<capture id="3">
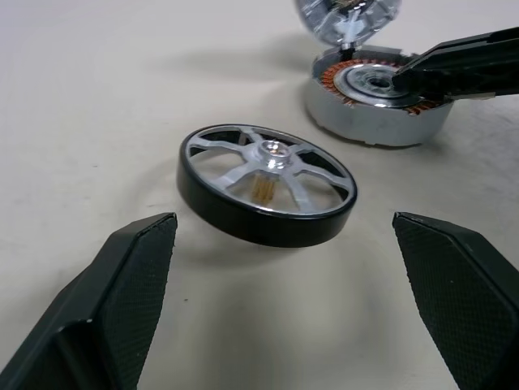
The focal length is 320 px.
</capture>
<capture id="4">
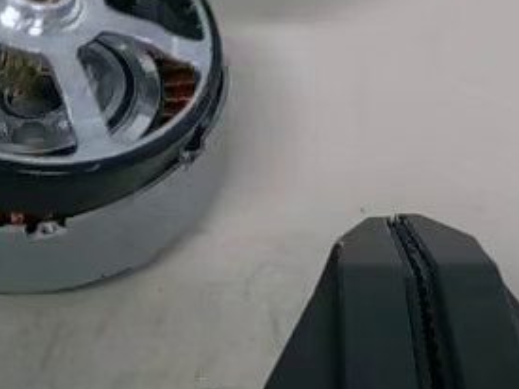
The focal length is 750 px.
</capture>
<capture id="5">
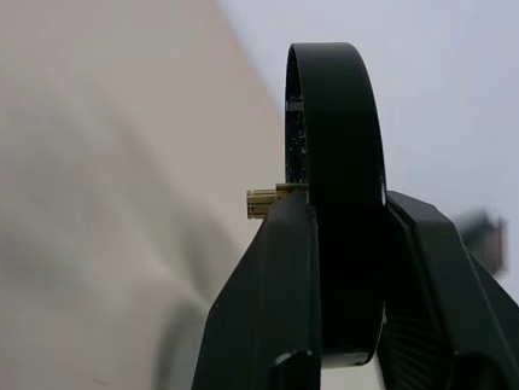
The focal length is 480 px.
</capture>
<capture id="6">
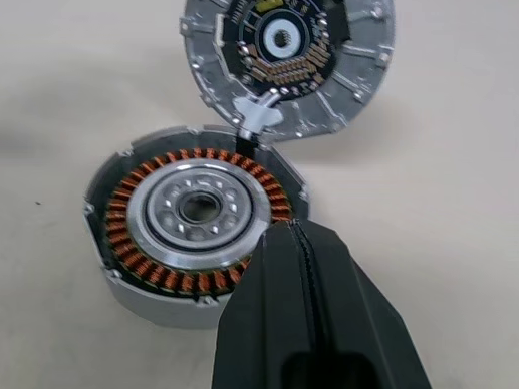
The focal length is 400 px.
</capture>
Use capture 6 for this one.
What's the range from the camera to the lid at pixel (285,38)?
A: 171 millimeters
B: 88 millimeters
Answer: A
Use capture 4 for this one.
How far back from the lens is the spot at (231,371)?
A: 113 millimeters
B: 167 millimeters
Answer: B
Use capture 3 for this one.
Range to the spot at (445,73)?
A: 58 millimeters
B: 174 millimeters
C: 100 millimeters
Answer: B
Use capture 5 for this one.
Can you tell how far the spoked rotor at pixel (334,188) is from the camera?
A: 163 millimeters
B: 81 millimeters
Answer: B
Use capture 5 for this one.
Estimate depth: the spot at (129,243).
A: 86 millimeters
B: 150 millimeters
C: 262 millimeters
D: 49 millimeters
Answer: C
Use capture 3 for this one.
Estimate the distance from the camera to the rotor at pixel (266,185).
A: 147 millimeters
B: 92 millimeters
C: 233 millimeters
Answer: A
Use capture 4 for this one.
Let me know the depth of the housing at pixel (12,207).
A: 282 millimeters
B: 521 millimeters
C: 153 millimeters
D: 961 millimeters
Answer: C
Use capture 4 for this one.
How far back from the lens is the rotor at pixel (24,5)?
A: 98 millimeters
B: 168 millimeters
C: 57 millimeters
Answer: B
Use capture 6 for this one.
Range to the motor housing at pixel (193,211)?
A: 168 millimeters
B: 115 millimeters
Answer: A
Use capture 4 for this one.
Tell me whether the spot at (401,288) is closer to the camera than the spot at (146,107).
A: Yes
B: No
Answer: A
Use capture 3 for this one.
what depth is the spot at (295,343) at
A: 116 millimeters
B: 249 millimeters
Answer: A
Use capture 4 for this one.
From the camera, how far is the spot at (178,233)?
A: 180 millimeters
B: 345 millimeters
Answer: A
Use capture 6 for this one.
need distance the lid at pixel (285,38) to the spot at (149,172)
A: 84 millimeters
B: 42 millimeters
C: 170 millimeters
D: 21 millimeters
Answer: A
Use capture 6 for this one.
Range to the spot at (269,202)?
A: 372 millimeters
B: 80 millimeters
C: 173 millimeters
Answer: C
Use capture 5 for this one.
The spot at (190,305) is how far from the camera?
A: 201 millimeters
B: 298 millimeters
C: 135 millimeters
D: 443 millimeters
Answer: B
